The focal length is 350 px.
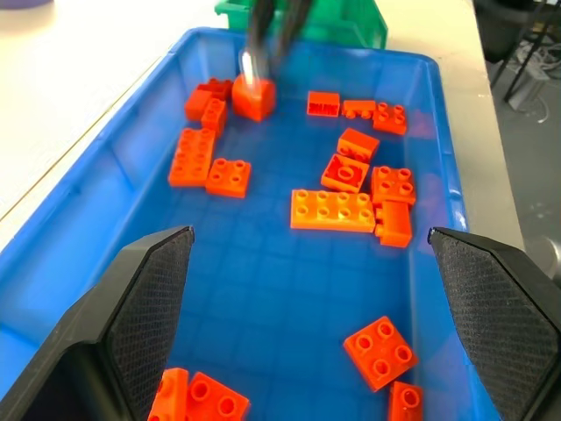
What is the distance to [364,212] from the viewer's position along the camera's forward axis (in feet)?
0.791

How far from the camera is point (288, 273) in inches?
8.93

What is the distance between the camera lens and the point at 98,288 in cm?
6.4

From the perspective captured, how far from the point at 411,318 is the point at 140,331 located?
0.180m

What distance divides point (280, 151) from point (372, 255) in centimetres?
11.9

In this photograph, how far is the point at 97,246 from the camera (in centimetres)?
22.0

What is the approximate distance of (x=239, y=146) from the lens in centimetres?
29.7

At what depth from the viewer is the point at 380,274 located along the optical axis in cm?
22.7

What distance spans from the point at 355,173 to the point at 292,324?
0.125 metres

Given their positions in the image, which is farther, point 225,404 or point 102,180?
point 102,180

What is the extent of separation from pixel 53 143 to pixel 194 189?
132 mm

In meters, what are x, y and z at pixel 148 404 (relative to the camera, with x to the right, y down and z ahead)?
(-0.027, 0.039, 0.069)

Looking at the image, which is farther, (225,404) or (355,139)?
(355,139)

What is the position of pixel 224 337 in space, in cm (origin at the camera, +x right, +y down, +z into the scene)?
(-3.2, 7.3, 20.1)

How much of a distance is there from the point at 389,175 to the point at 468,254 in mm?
187

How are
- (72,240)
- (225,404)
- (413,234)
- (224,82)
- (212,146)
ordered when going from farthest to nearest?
(224,82), (212,146), (413,234), (72,240), (225,404)

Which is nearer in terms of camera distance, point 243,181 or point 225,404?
point 225,404

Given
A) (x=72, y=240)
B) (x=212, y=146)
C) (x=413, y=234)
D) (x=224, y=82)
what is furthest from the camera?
(x=224, y=82)

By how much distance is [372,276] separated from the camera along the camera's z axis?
0.740ft

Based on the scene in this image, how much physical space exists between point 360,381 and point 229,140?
21.2 cm

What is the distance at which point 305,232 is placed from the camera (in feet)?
0.806

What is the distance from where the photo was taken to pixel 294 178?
0.276 metres

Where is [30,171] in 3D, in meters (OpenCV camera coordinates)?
(-0.197, -0.033, 0.267)
